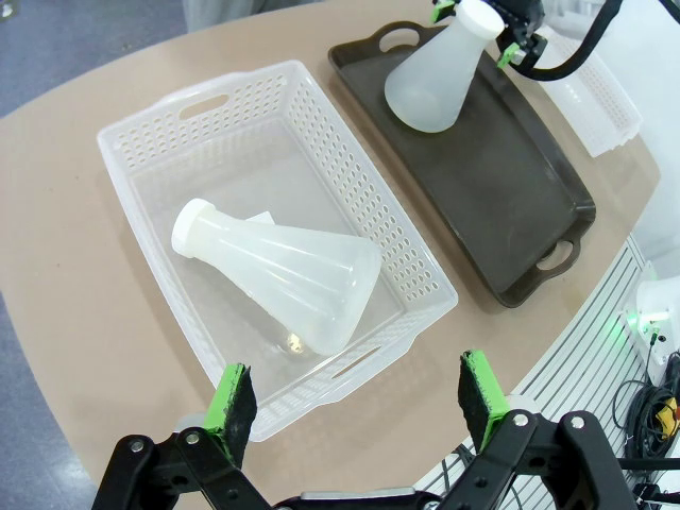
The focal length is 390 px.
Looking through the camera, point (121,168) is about 13 inches away.
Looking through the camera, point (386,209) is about 14 inches away.
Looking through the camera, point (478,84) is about 21 inches away.
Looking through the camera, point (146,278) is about 13 inches away.
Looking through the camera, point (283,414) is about 11 inches away.
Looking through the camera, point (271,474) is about 12 inches away.
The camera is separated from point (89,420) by 11 inches.
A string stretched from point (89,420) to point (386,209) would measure 13 inches.
